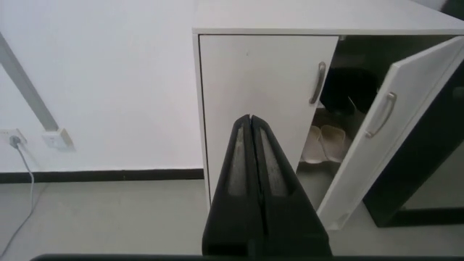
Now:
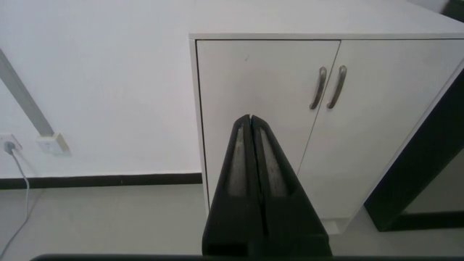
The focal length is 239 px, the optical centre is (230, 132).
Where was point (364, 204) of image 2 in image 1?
[362, 200]
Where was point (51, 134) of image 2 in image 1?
[56, 129]
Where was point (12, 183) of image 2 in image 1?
[17, 177]
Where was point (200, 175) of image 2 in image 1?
[202, 170]
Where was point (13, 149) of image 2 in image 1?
[18, 143]
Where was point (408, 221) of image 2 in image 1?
[407, 217]
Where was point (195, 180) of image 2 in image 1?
[197, 176]
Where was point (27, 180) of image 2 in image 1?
[31, 174]
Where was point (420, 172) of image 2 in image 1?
[418, 168]
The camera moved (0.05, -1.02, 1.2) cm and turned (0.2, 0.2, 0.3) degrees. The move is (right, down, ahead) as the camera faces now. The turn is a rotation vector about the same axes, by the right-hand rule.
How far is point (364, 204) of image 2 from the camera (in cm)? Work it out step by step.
In image 1: (362, 200)
Lens distortion: small
With the camera's turn undone = (362, 200) rotated by (-0.2, -0.2, -0.3) degrees = (361, 200)
Shift in y = 200 − 204 = -4 px, too small to triangulate
Estimated depth ≈ 91.5 cm
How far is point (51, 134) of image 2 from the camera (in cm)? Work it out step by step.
In image 1: (56, 129)
Lens distortion: small
With the camera's turn undone = (56, 129) rotated by (-0.2, -0.2, -0.3) degrees = (55, 131)
Shift in x = 55 − 51 = 4 px, too small to triangulate
Estimated depth ≈ 77.1 cm
